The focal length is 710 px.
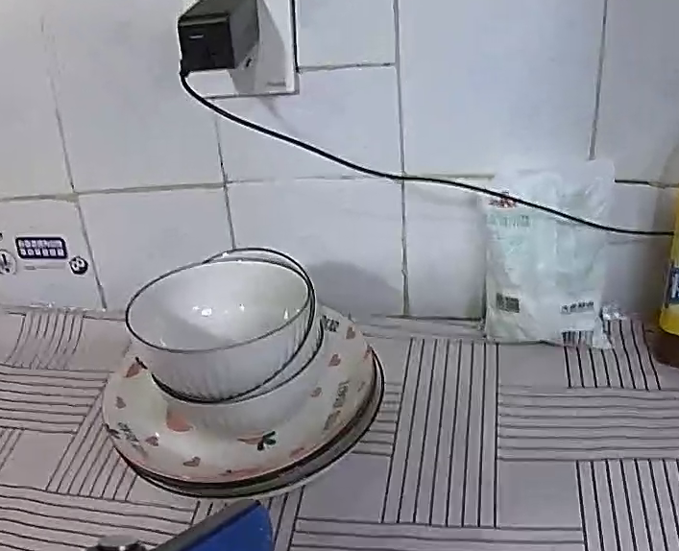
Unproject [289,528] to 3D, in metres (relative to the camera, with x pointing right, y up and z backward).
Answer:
(-0.036, -0.158, -0.433)

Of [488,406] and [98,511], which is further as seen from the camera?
[488,406]

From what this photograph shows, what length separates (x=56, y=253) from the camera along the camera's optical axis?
66.5 centimetres

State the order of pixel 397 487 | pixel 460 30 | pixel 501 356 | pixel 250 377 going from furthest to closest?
pixel 501 356, pixel 460 30, pixel 397 487, pixel 250 377

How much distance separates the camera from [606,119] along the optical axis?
50.8 centimetres

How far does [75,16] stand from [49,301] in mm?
291

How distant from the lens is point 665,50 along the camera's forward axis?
1.546 ft

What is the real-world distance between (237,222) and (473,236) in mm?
202

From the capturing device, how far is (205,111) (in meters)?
0.566

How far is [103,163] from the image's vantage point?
60.6cm

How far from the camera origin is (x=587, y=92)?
19.76 inches

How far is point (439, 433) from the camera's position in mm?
493

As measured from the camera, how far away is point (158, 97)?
0.566 metres

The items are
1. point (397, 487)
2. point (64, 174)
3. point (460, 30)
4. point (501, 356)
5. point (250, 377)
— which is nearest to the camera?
point (250, 377)

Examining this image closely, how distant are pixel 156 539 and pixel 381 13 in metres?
0.394

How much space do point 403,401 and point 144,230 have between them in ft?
0.933

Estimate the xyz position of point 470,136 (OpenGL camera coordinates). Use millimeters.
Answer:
(98, 108, -538)

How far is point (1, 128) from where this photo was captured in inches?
23.83

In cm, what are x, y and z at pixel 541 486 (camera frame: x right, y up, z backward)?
(12.9, -13.8, -43.9)

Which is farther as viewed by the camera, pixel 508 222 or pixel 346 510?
pixel 508 222

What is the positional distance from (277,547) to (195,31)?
0.333m

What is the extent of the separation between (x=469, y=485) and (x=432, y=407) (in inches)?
3.24

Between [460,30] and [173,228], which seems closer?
[460,30]
